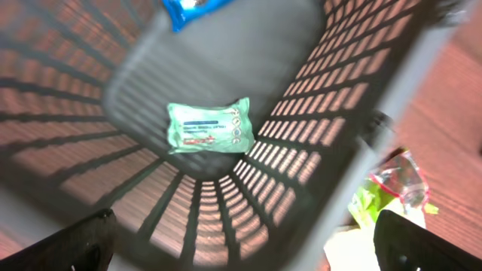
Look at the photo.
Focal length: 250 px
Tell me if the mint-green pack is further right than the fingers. No.
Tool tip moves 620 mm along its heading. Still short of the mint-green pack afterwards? No.
